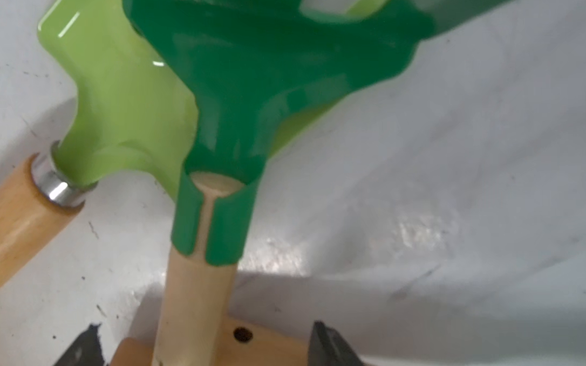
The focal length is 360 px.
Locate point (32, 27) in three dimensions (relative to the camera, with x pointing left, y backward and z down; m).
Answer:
(0.075, -0.088, -0.042)

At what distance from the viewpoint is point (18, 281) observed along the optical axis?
4.77 inches

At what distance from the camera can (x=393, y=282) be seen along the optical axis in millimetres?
119

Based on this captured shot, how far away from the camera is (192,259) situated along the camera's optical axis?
85 mm

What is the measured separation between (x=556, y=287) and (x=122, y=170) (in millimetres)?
125

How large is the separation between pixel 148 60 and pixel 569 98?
0.334 feet

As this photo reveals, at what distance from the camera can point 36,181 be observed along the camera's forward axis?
0.088 metres

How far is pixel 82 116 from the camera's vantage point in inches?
3.63

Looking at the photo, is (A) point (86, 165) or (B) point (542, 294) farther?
(B) point (542, 294)

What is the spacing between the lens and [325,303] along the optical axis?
12.2 cm

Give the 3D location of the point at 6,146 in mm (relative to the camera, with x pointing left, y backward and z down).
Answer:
(94, -101, -11)

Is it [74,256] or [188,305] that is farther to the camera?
[74,256]

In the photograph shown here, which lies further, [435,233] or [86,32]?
[435,233]

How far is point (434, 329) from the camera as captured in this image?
12.4 cm

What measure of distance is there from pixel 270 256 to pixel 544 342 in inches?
3.07

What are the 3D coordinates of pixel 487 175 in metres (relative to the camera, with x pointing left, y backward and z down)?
(-0.047, -0.106, -0.003)

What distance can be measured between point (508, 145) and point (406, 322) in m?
0.056

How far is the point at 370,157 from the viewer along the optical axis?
104 millimetres

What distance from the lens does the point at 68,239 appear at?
0.114m

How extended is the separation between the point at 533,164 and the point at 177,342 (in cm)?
9.8

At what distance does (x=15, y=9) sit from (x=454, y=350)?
0.527 ft
